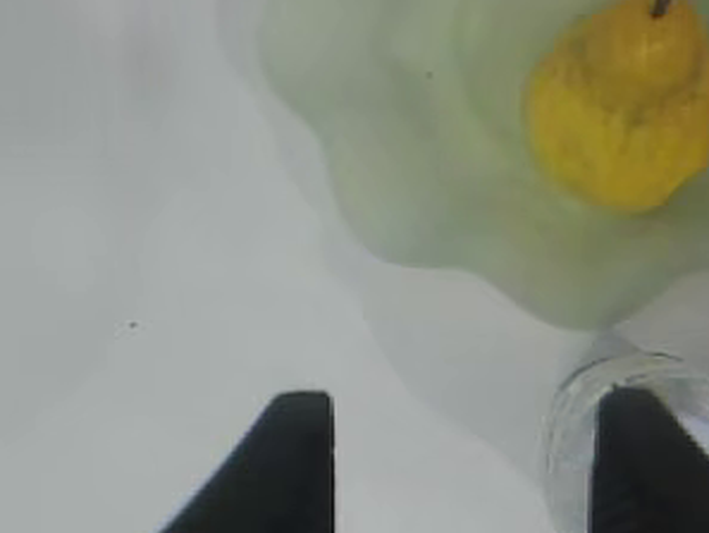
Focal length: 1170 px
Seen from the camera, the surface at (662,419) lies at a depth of 11.0 cm.
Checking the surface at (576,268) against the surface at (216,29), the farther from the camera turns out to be the surface at (216,29).
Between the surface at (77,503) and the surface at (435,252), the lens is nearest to the surface at (435,252).
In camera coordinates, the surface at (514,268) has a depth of 40.1 cm.
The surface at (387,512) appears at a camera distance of 43.0 cm.
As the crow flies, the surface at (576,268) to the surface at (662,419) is 29.4 cm.
